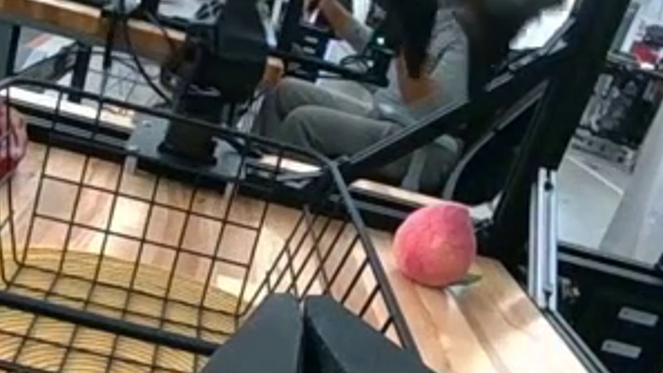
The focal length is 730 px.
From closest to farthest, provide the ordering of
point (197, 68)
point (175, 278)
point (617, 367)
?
point (175, 278) < point (197, 68) < point (617, 367)

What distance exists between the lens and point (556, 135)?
0.781 meters

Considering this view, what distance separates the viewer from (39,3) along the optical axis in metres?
1.593

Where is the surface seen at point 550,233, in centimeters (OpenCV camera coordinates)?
(22.2, 4.9, 77.4)

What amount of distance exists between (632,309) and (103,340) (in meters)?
0.632

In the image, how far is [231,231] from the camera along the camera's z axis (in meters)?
0.651

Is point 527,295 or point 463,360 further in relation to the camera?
point 527,295

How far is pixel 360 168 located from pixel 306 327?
684mm

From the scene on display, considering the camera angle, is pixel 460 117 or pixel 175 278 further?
pixel 460 117

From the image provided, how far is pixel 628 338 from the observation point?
0.853 m

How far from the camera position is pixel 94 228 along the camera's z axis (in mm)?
532

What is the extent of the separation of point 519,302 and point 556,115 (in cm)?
20.3

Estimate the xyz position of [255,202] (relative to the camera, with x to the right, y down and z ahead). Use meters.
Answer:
(-0.080, 0.016, 0.740)

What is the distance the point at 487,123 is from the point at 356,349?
782 millimetres

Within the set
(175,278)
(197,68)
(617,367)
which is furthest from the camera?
(617,367)

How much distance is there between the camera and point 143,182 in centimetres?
69.6

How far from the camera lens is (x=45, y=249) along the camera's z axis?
1.659 ft

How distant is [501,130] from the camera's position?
839mm

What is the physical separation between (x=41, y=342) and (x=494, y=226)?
1.752 ft

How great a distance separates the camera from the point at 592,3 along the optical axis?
0.744 m

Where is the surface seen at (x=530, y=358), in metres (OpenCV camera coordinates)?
(0.158, 0.140, 0.604)

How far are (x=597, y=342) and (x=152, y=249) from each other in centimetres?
53.8
